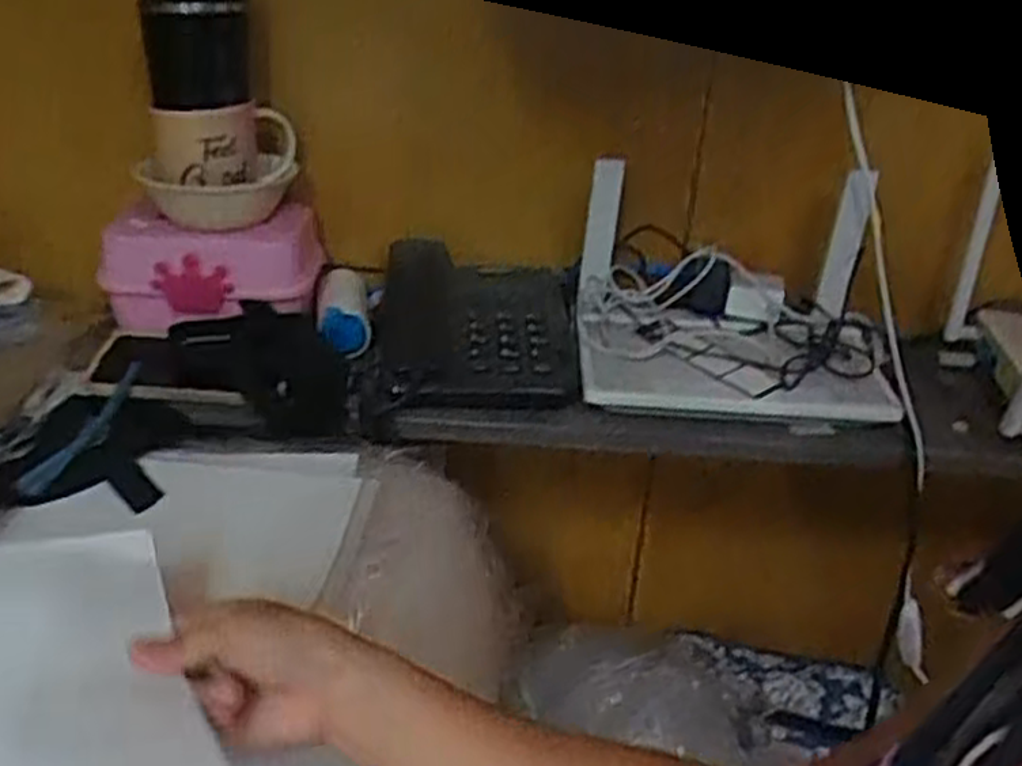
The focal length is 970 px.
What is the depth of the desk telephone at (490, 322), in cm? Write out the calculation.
Opposite edges: (375, 322), (573, 322)
Actual span parallel to the image plane ≈ 16.2 cm
Apparent span = 573 - 375 = 198 px
Distance = focal length * actual span / apparent span = 970 * 16.2 / 198 = 79.4 cm
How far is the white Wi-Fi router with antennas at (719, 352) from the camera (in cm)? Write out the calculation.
Opposite edges: (583, 399), (899, 399)
Actual span parallel to the image plane ≈ 25.1 cm
Apparent span = 899 - 583 = 316 px
Distance = focal length * actual span / apparent span = 970 * 25.1 / 316 = 77.0 cm
